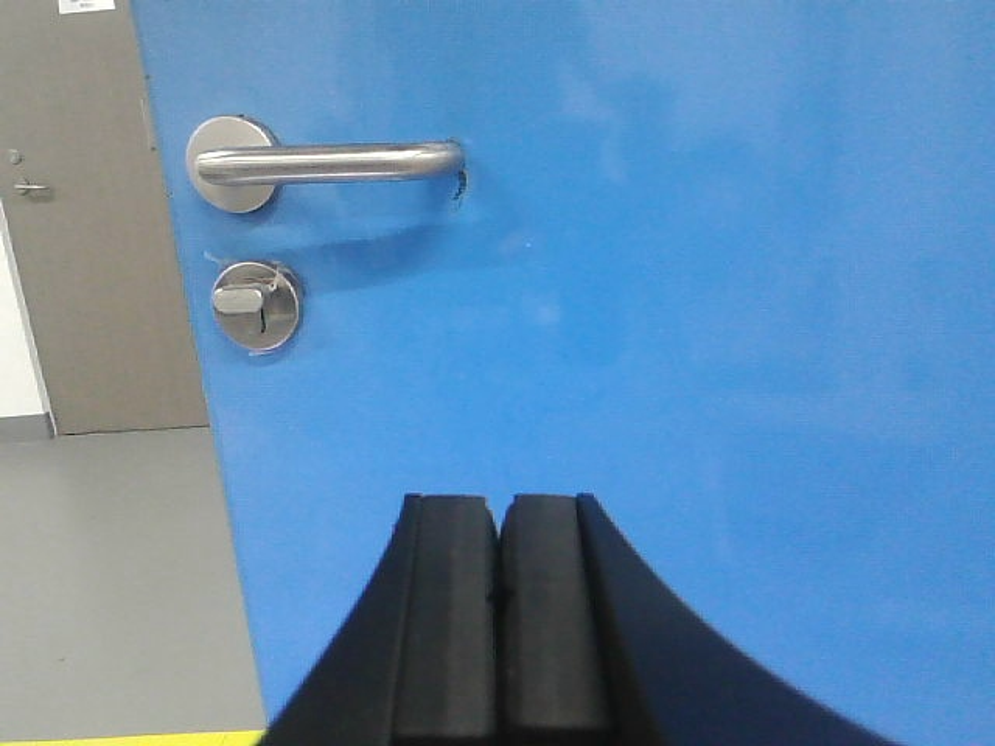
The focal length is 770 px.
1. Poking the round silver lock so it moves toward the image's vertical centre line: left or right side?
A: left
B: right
A
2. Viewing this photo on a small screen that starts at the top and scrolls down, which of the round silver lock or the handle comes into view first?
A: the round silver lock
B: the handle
B
